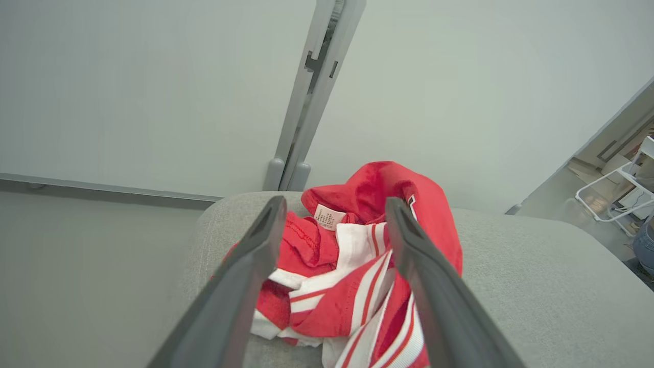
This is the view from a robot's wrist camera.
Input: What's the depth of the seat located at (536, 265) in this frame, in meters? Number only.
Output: 0.440
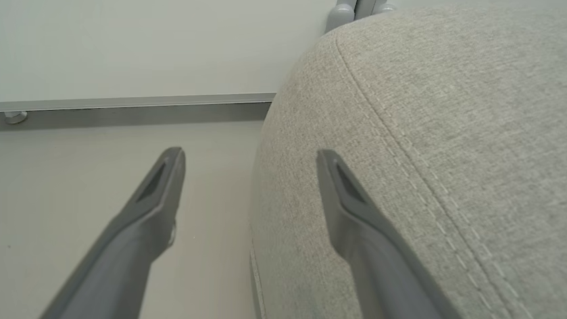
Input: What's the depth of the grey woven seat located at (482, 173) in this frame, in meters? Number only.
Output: 0.132
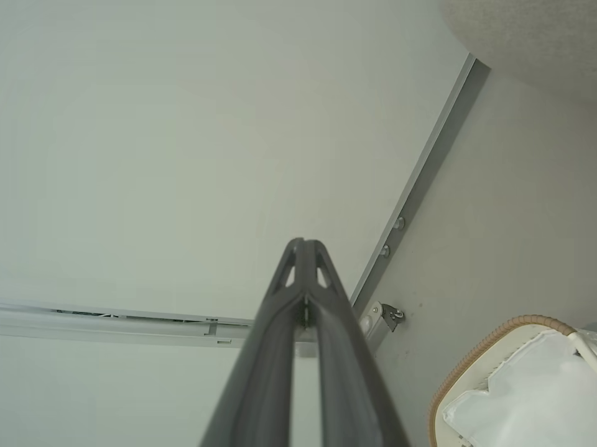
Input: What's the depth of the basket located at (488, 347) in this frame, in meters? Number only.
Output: 0.394
